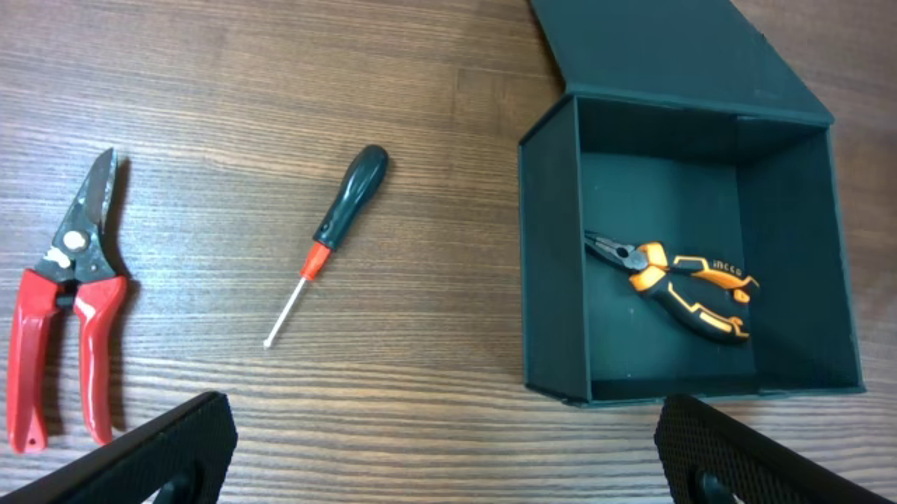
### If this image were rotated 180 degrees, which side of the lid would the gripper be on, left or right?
Right.

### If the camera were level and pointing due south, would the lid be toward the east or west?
West.

